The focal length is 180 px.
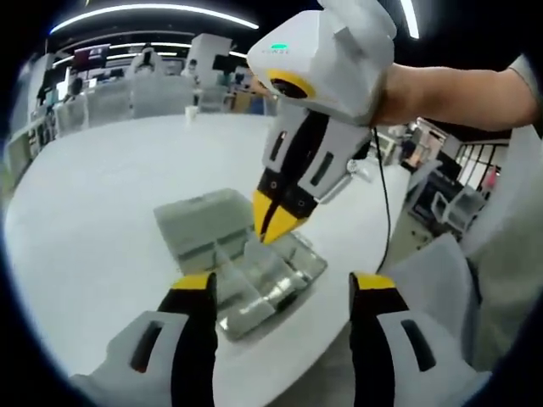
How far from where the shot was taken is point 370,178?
0.717m

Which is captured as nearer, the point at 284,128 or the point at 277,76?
the point at 277,76

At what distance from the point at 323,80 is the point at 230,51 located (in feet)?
16.017

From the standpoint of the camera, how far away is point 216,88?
7.811ft

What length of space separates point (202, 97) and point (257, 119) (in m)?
1.780

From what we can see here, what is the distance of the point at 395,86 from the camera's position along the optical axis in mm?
96

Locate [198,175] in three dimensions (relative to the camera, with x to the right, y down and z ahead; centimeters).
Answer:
(-20.0, -5.7, 41.6)

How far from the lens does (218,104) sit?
2.547 meters

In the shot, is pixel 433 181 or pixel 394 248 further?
pixel 433 181

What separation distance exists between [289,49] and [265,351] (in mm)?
263

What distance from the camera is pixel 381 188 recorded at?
27.53 inches

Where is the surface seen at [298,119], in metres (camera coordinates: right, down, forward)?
(0.015, -0.062, 0.132)

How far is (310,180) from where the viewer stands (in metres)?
0.131

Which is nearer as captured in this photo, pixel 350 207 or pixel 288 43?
pixel 288 43

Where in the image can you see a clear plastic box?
[254,275]

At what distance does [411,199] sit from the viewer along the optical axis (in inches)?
101.23

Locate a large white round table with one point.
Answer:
[102,186]

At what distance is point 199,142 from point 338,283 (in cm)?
60.6

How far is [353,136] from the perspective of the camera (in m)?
0.108

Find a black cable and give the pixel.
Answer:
[387,203]
